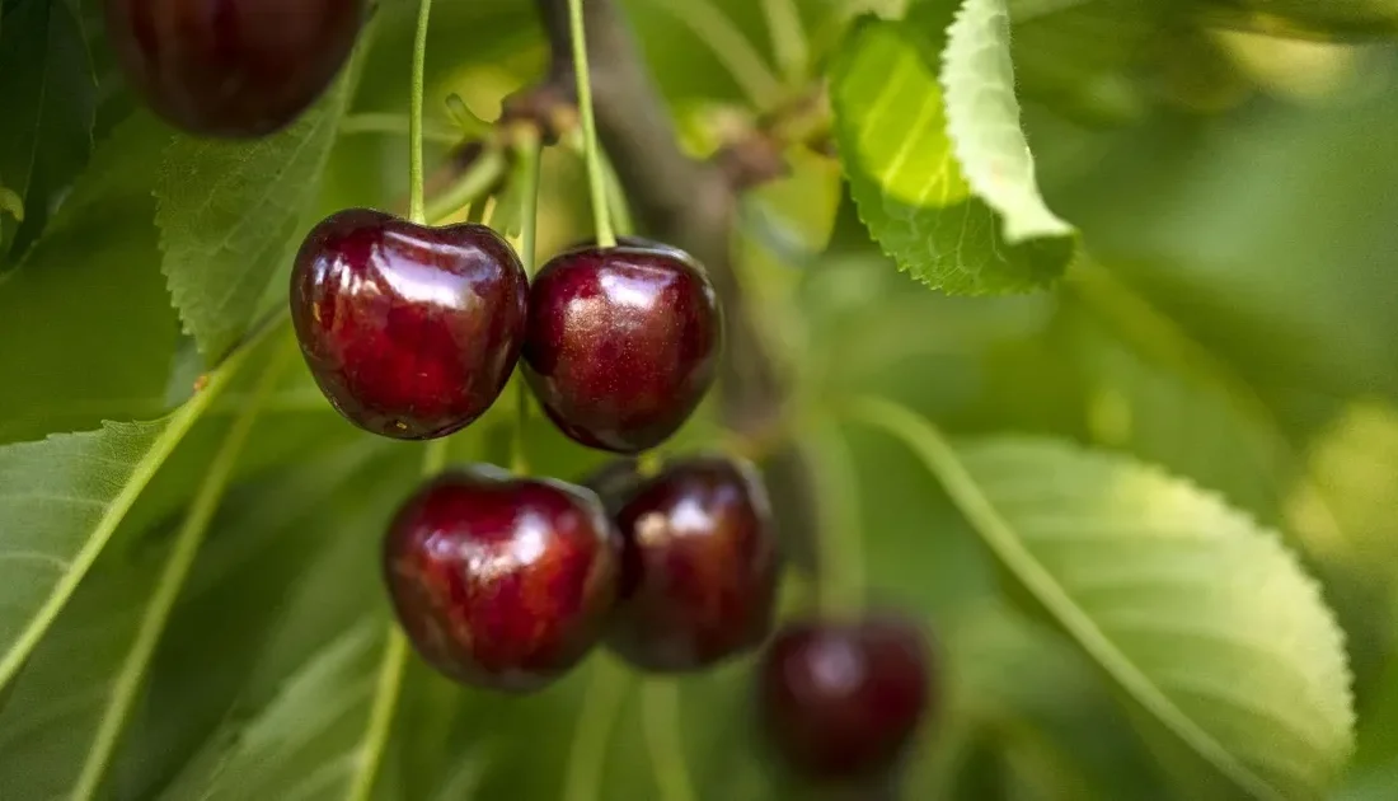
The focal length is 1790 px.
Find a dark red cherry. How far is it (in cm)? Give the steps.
Pixel: (501, 575)
Endpoints: (386, 549), (613, 603)
Size in pixels = √((613 − 386)² + (603 − 549)²) = 233 px
Physical size ≈ 2.5 cm
Depth = focal length × physical size ÷ size in pixels = 1790 × 2.5 ÷ 233 = 19.2 cm
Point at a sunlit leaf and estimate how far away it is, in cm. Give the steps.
Pixel: (1164, 604)
Endpoints: (880, 403), (1345, 759)
Size in pixels = √((1345 − 880)² + (759 − 403)²) = 586 px
Physical size ≈ 8.1 cm
Depth = focal length × physical size ÷ size in pixels = 1790 × 8.1 ÷ 586 = 24.7 cm
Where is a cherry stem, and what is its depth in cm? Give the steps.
Pixel: (528, 256)
Endpoints: (519, 474), (530, 127)
Size in pixels = √((530 − 519)² + (474 − 127)²) = 347 px
Physical size ≈ 3.9 cm
Depth = focal length × physical size ÷ size in pixels = 1790 × 3.9 ÷ 347 = 20.1 cm
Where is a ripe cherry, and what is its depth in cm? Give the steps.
Pixel: (408, 321)
Endpoints: (296, 258), (508, 374)
Size in pixels = √((508 − 296)² + (374 − 258)²) = 242 px
Physical size ≈ 2.3 cm
Depth = focal length × physical size ÷ size in pixels = 1790 × 2.3 ÷ 242 = 17.0 cm
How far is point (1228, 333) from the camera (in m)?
0.31
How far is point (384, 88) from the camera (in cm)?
24.6
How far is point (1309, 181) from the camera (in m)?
0.34
